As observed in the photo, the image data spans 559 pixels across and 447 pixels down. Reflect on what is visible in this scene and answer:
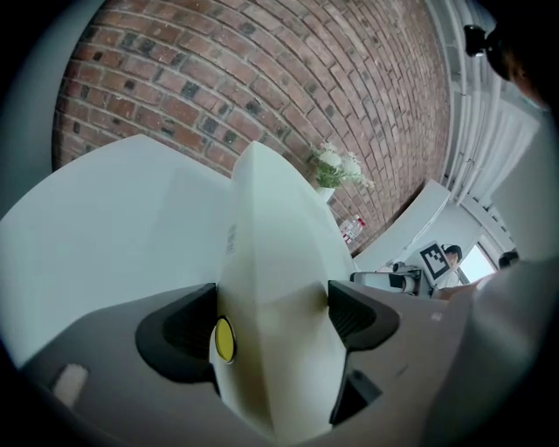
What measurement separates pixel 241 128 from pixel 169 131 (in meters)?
0.213

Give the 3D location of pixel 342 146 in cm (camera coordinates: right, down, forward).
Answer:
(26.6, -31.6, 47.2)

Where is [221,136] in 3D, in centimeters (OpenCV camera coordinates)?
(-16.8, -25.2, 33.0)

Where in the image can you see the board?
(271, 261)

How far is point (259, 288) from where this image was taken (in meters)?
0.066

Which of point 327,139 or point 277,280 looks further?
point 327,139

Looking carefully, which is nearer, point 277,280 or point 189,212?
point 277,280

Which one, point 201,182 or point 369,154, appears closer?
point 201,182

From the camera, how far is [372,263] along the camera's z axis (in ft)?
3.638

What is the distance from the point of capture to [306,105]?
1.100 ft

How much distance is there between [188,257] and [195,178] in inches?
8.68

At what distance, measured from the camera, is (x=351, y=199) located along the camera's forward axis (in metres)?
0.722

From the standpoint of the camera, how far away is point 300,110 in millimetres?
344

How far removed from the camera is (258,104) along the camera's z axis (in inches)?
11.86

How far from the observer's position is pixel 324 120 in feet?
1.263

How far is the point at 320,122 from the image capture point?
15.23 inches

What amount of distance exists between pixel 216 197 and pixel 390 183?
3.572 ft

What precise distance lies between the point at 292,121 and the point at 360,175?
0.284m
